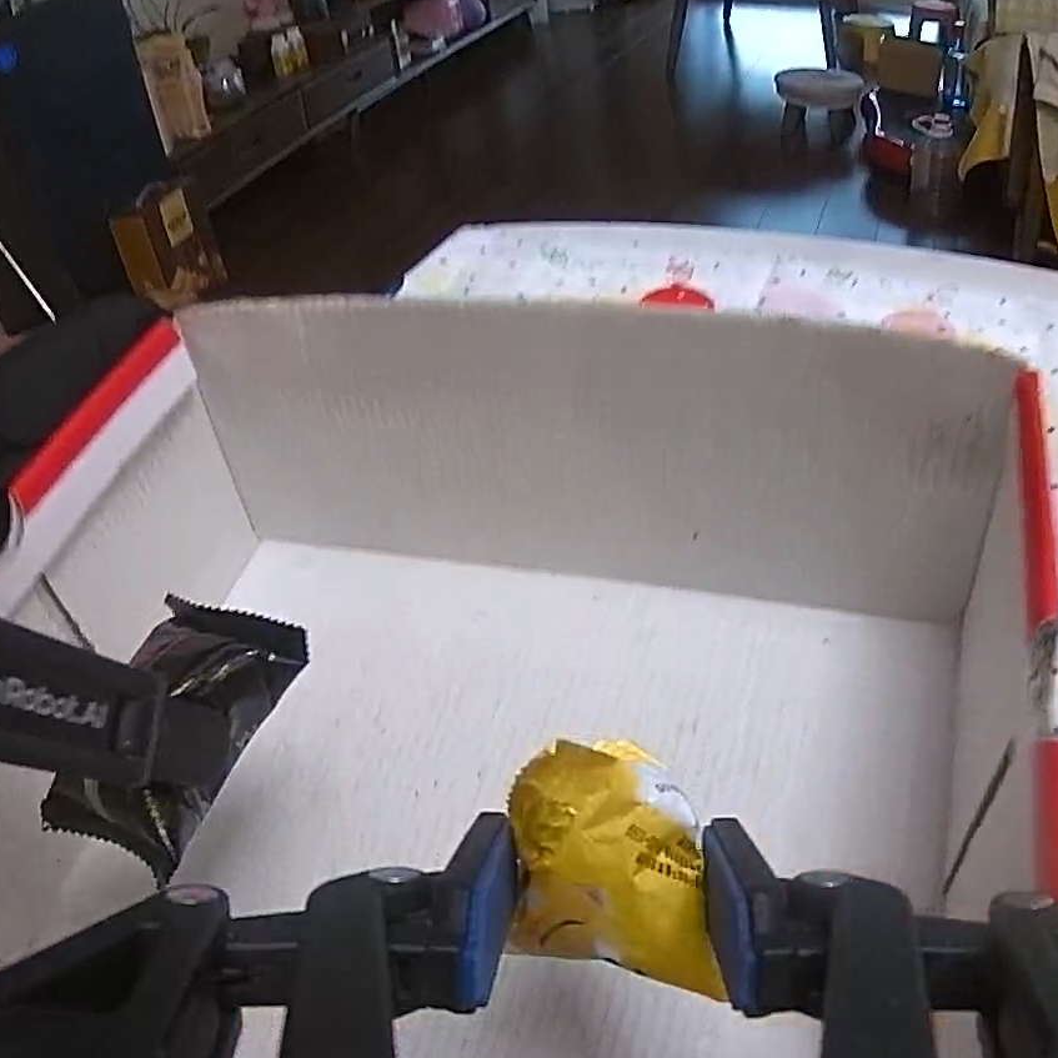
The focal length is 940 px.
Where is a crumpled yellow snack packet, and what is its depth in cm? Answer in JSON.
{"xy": [613, 857], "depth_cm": 12.7}
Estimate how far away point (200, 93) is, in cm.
195.3
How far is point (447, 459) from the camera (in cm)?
30.2
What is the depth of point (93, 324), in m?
0.473
